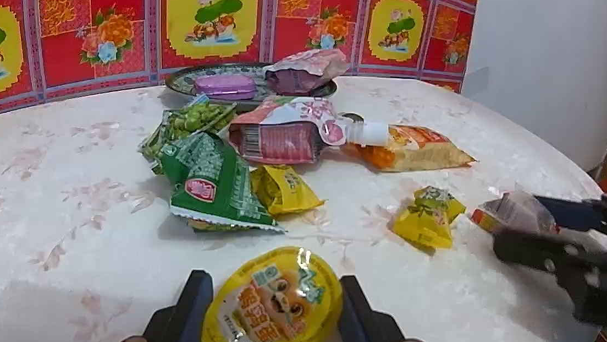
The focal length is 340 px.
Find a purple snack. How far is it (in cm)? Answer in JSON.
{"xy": [228, 87], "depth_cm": 30.0}
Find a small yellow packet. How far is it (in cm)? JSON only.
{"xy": [423, 223], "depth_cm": 15.6}
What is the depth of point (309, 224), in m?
0.169
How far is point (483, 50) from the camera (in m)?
0.561
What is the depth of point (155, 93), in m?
0.333
